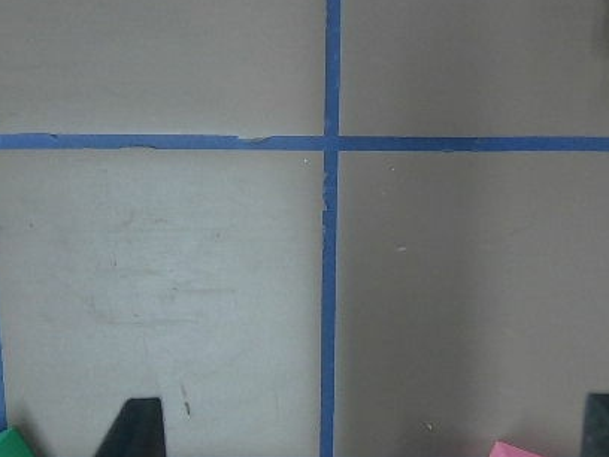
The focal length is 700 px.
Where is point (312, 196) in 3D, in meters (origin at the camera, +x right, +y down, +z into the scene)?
(0.006, -0.022, 0.483)

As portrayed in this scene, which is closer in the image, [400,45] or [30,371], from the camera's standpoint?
[400,45]

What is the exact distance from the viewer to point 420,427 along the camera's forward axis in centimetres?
51.0

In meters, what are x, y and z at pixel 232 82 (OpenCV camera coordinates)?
(-0.048, -0.098, 0.471)

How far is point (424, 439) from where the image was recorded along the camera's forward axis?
0.511 meters

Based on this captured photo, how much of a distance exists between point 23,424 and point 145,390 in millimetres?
94

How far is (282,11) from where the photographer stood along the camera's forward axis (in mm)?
463

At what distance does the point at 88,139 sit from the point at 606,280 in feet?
1.227

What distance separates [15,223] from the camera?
48.9cm

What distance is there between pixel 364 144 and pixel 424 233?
0.247ft

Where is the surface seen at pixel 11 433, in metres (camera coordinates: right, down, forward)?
(-0.212, 0.148, 0.507)

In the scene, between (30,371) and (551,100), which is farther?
(30,371)

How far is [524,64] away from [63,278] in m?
0.350

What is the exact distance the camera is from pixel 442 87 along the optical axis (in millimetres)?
470

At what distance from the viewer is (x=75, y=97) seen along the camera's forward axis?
0.475 metres

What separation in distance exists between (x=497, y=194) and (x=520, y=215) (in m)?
0.022

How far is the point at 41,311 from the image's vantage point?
49.9 centimetres

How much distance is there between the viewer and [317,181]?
1.580ft

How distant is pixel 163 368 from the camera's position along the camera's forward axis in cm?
50.5

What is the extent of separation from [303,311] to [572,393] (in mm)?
206
